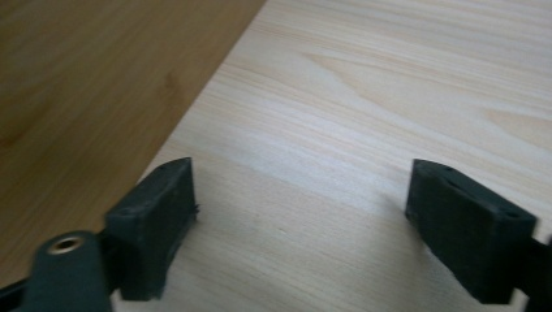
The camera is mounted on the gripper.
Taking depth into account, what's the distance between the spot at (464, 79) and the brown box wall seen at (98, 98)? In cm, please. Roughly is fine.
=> 15
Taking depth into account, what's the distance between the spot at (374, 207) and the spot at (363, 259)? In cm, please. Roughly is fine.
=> 2
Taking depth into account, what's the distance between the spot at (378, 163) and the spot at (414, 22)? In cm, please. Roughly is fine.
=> 10
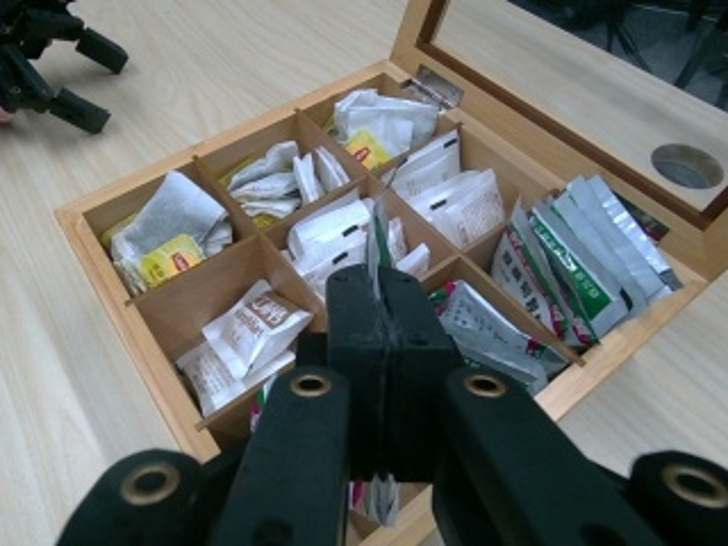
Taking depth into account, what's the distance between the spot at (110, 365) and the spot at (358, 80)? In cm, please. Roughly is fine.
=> 23
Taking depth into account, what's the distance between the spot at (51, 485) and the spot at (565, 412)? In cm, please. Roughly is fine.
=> 25
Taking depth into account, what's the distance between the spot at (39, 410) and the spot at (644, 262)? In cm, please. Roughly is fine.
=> 31
